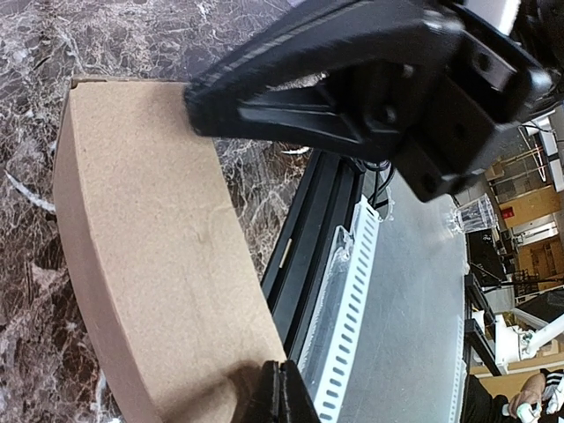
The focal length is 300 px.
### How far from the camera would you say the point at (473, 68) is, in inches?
3 inches

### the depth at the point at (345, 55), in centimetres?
7 centimetres

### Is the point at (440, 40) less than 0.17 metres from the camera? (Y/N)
Y

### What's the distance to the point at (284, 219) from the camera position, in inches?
10 inches

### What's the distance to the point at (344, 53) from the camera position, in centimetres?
7 centimetres

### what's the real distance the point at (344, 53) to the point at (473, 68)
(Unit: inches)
2 inches

